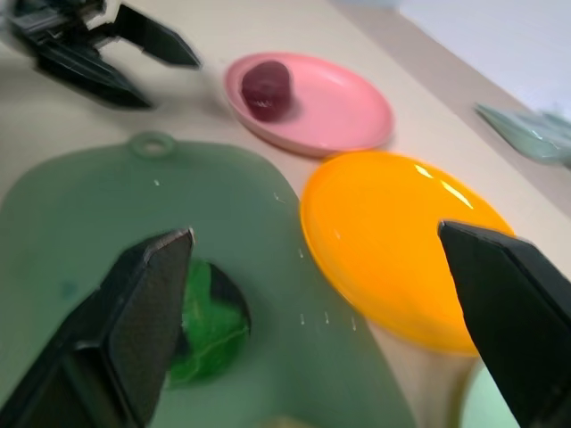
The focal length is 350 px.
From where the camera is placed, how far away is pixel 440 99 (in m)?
0.528

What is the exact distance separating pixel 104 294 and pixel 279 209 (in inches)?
9.07

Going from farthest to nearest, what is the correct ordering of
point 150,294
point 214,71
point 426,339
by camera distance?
1. point 214,71
2. point 426,339
3. point 150,294

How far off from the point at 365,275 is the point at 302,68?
306 mm

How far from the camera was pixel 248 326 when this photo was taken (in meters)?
0.178

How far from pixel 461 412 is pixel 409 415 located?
3.2 cm

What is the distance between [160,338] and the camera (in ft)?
0.240

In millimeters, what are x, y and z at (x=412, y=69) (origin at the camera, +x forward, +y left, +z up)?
(588, -221, 244)

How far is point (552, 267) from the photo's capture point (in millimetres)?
67

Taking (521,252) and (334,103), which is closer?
(521,252)

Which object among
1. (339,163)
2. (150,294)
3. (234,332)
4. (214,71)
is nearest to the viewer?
(150,294)

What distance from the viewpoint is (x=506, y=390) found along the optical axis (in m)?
0.072

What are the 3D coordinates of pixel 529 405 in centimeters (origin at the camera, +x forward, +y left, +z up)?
(6.6, -4.7, -3.6)

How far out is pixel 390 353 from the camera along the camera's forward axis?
228mm

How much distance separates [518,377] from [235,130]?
0.321m

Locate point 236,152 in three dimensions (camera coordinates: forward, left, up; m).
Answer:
(0.331, 0.042, 0.058)

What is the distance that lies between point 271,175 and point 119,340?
0.877 feet

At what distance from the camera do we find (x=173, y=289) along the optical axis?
8.3 cm

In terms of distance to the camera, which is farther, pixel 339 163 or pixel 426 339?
pixel 339 163

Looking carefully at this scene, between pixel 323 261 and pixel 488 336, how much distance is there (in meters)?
0.174

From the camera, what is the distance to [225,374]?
19.6cm

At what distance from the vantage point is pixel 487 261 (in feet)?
0.252

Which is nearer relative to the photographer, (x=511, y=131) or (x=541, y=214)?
(x=541, y=214)
